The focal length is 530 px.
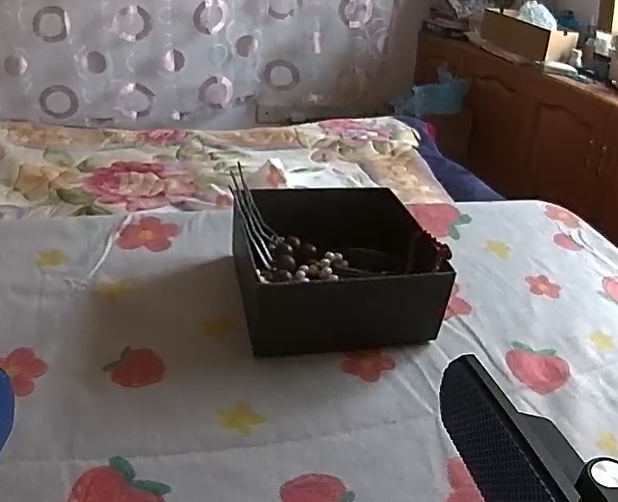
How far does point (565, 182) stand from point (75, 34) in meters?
1.823

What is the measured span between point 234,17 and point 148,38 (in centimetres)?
35.3

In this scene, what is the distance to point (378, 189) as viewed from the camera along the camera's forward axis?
0.417 m

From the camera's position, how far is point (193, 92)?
2040mm

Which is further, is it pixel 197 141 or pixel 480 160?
pixel 480 160

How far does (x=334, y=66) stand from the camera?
2.148 meters

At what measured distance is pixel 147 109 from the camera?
201.0 cm

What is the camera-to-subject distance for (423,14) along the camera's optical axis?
2.175 metres

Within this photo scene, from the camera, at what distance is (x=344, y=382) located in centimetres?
31.2

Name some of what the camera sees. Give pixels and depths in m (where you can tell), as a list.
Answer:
- black open box [342,271]
- folded floral quilt [161,168]: 1.209 m

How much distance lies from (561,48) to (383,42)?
2.639 ft

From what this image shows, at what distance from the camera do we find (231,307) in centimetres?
36.2

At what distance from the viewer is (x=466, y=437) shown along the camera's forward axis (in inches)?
4.12

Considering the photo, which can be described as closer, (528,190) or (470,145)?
(528,190)

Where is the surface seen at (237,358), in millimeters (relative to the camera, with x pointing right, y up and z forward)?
(-43, -66, 320)

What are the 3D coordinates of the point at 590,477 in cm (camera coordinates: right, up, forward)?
(4.6, -3.6, 7.0)

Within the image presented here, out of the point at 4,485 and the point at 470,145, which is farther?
the point at 470,145

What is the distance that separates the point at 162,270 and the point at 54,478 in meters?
0.196
